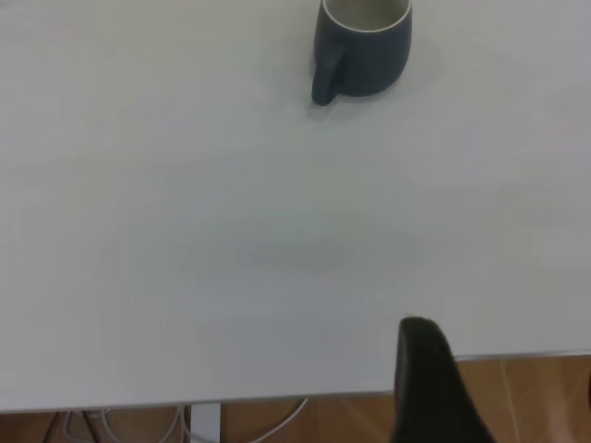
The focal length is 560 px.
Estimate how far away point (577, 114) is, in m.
0.547
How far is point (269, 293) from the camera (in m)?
0.472
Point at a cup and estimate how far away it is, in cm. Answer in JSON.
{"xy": [362, 41], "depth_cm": 48.6}
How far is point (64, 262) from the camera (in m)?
0.484
